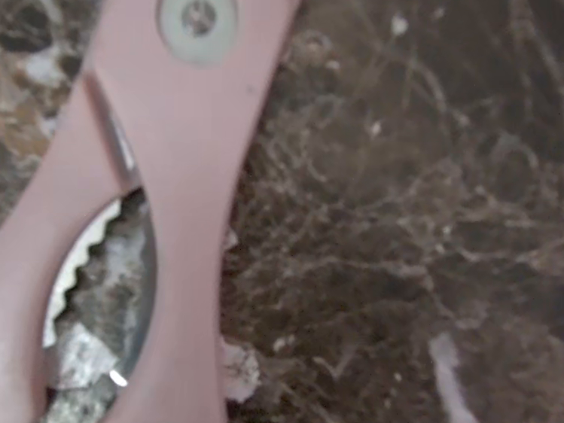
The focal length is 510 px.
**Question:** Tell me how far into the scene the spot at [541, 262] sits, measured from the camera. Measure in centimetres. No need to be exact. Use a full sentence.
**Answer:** From the lens, the spot at [541, 262] is about 9 cm away.

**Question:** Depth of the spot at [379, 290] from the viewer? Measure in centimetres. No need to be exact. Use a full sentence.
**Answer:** The spot at [379, 290] lies at roughly 9 cm from the camera.

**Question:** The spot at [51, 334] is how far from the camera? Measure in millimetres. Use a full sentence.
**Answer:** The camera is separated from the spot at [51, 334] by 85 mm.

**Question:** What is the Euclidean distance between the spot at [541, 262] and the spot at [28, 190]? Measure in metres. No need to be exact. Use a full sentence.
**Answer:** The real-world distance between the spot at [541, 262] and the spot at [28, 190] is approximately 0.09 m.

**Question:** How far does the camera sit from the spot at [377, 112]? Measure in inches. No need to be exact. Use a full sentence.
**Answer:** The spot at [377, 112] sits 3 in from the camera.

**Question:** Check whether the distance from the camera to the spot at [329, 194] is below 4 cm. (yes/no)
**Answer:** No

